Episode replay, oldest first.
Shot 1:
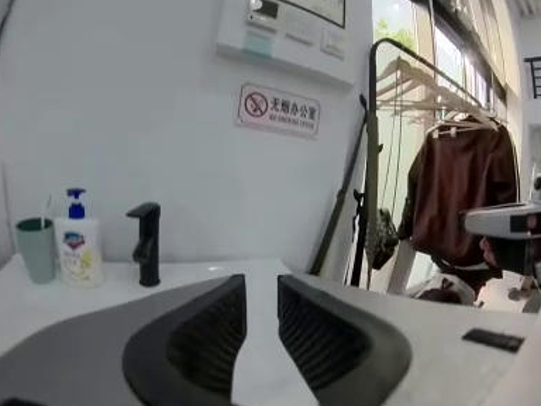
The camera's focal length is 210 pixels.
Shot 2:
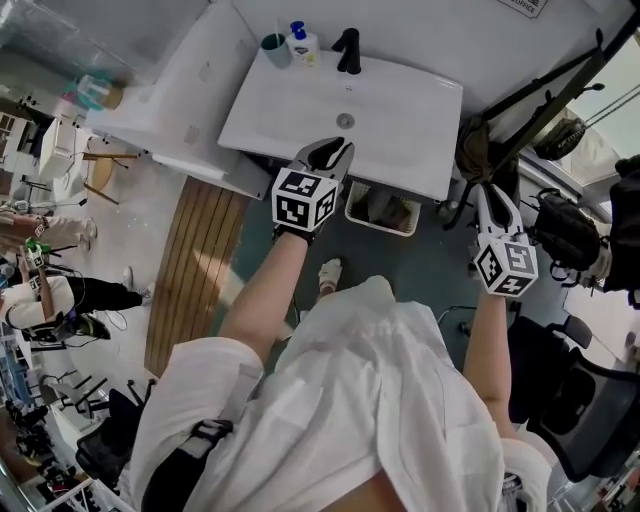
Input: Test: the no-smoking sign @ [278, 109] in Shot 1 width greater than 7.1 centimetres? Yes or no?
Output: yes
